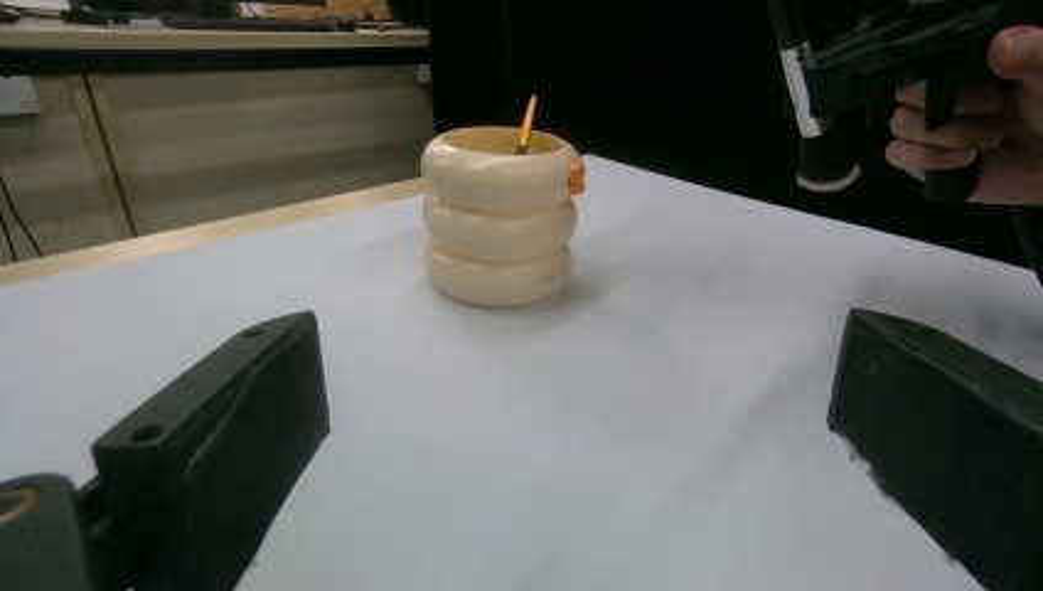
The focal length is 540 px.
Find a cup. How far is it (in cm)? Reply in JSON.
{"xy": [498, 215], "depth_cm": 31.9}
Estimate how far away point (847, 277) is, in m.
0.426
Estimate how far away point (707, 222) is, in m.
0.519
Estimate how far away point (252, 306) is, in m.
0.334
